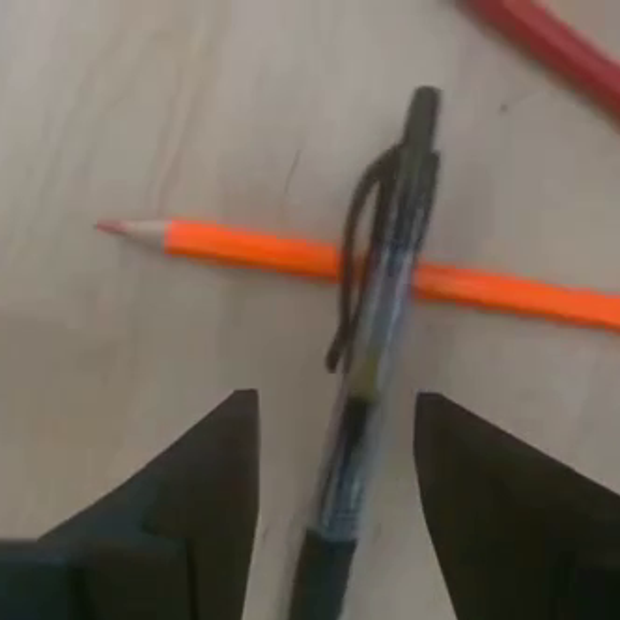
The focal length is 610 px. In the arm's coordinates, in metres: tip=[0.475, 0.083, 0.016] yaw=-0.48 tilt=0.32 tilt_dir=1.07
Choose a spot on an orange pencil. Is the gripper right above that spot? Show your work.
Orange pencil: pixel (576, 297)
Spot straight below the gripper: (326, 417)
Error right in the image ~ 0.051 m
Error up in the image ~ 0.025 m
Image right, in the arm's axes = (cos(yaw), sin(yaw)) = (cos(-0.48), sin(-0.48)) = (0.887, -0.462)
Image up, in the arm's axes = (-sin(yaw), cos(yaw)) = (0.462, 0.887)
Move = error right * image right + error up * image up = 0.051 * (0.887, -0.462) + 0.025 * (0.462, 0.887) = (0.057, -0.001) m
Goal = tip + move = (0.475, 0.083) + (0.057, -0.001) = (0.532, 0.082) m
Length of the move = sqrt(0.057**2 + (-0.001)**2) = 0.057 m
Lined up (within 0.02 m)? 0.057 >= 0.02, so no
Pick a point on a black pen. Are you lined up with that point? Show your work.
Black pen: pixel (374, 297)
Spot straight below the gripper: (326, 417)
Error right in the image ~ 0.009 m
Error up in the image ~ 0.025 m
Image right, in the arm's axes = (cos(yaw), sin(yaw)) = (cos(-0.48), sin(-0.48)) = (0.887, -0.462)
Image up, in the arm's axes = (-sin(yaw), cos(yaw)) = (0.462, 0.887)
Move = error right * image right + error up * image up = 0.009 * (0.887, -0.462) + 0.025 * (0.462, 0.887) = (0.020, 0.018) m
Goal = tip + move = (0.475, 0.083) + (0.020, 0.018) = (0.495, 0.101) m
Length of the move = sqrt(0.020**2 + 0.018**2) = 0.027 m
Lined up (within 0.02 m)? 0.027 >= 0.02, so no
